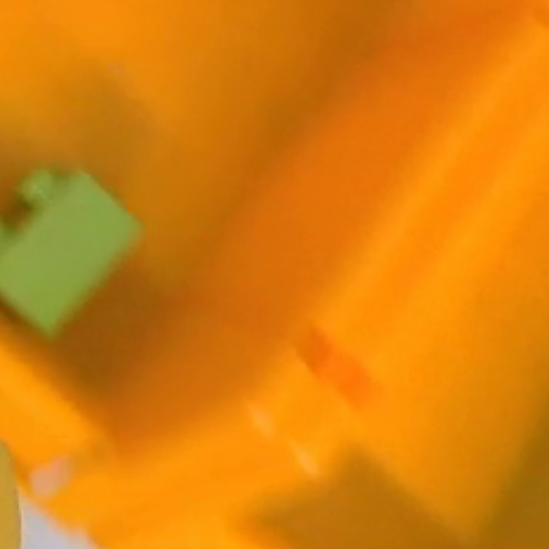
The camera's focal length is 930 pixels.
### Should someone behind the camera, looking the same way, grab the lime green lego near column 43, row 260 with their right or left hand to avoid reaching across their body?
Left

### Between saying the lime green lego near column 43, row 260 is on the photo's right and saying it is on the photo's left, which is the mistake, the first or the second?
The first

